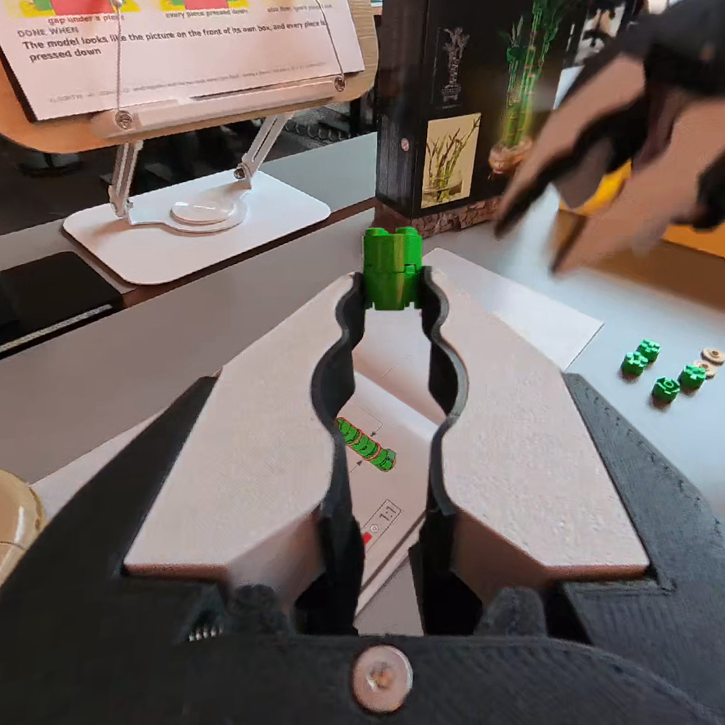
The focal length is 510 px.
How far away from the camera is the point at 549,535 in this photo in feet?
0.222

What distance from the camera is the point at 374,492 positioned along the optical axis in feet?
0.962

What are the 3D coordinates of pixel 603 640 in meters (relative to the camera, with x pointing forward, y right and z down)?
(0.057, 0.027, 0.030)

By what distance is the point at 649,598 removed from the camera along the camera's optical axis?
0.061m

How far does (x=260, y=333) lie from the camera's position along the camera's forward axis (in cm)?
39.9

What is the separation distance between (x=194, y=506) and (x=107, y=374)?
323 mm

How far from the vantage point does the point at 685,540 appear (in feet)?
0.216

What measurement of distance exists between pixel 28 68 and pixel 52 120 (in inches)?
1.18

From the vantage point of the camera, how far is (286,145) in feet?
8.483

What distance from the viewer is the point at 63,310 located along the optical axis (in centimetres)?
41.2

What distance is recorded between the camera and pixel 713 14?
0.206m

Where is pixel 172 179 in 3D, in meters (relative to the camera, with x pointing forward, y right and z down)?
(2.132, -0.784, -0.768)

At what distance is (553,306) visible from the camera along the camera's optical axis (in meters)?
0.442

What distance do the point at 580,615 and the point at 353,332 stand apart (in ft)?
0.267

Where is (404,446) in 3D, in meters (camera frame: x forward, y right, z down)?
(0.311, 0.026, 0.049)
